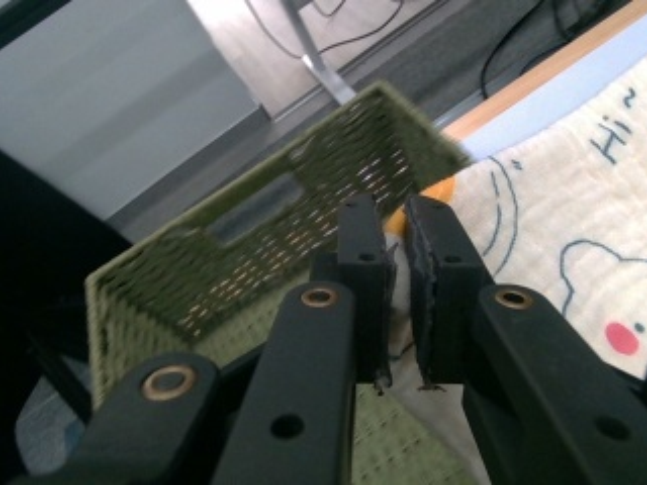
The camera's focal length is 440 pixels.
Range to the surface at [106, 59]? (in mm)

It's 1343 millimetres away.

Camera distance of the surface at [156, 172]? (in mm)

The camera is 1641 millimetres from the surface at [156, 172].

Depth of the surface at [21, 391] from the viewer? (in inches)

It's 44.4 inches away.

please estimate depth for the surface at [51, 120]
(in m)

Roughly 1.383 metres from the viewpoint.

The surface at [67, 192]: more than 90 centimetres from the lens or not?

yes

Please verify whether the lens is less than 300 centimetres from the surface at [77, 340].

yes

